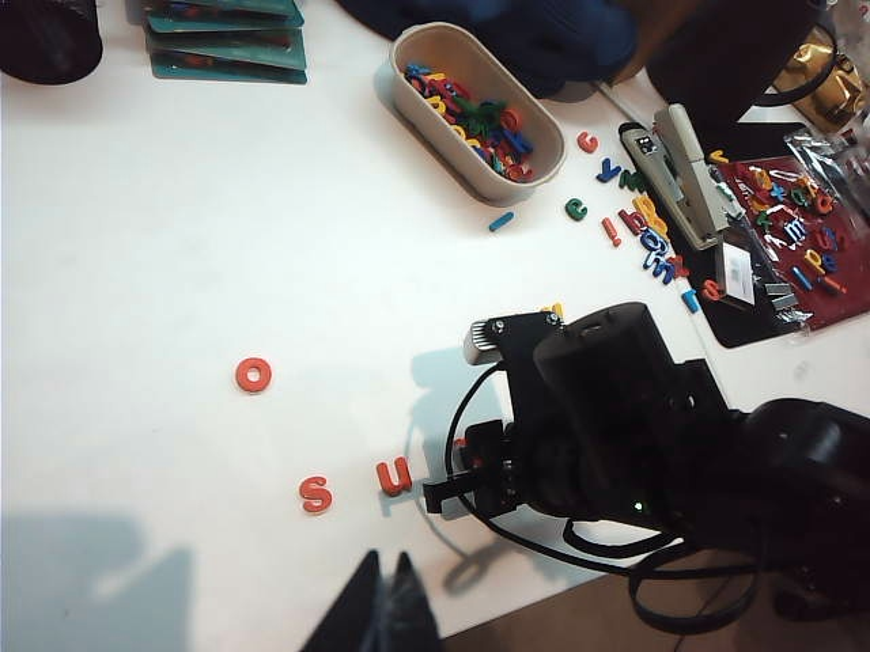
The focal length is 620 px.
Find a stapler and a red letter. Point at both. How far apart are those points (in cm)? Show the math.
Stapler: at (669, 156), depth ≈ 69.5 cm
Red letter: at (313, 489), depth ≈ 42.6 cm
Gap in the image plane ≈ 45.7 cm
Depth gap = 69.5 - 42.6 = 26.9 cm
Straight-line distance = √(gap in the image plane² + depth gap²) = √(45.7² + 26.9²) = 53.0 cm
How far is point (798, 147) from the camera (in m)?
0.84
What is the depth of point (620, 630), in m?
1.06
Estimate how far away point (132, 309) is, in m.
0.43
